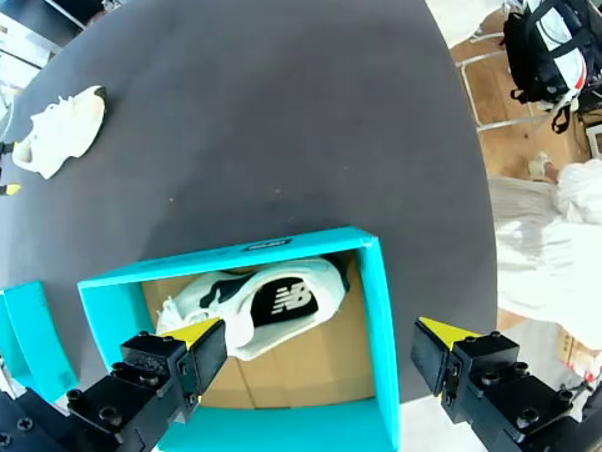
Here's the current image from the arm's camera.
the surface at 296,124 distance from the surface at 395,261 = 10 inches
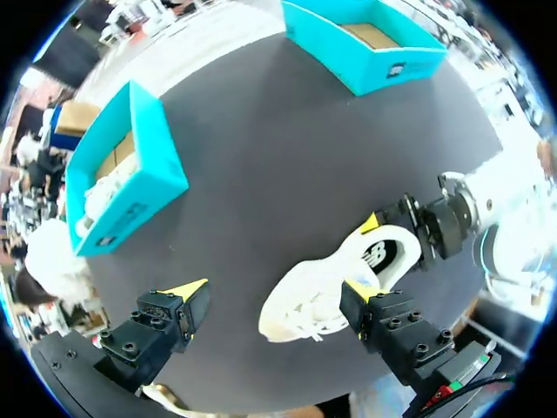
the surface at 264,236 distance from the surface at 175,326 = 10 inches
